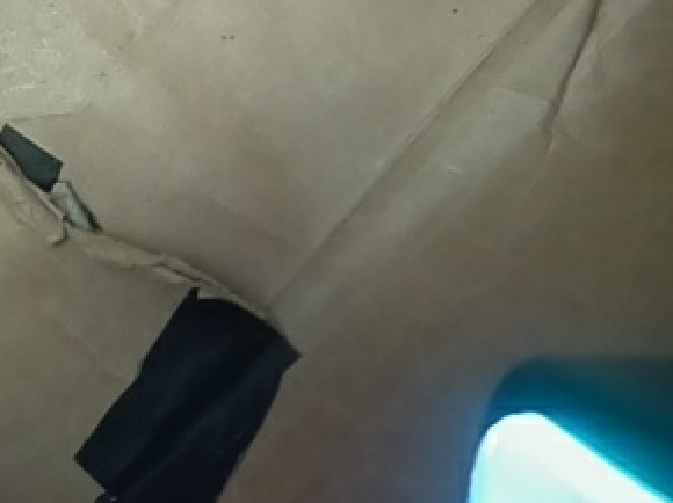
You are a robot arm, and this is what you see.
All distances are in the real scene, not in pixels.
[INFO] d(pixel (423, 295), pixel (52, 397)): 77mm
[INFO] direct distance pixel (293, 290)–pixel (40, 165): 56mm
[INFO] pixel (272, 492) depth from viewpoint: 162mm
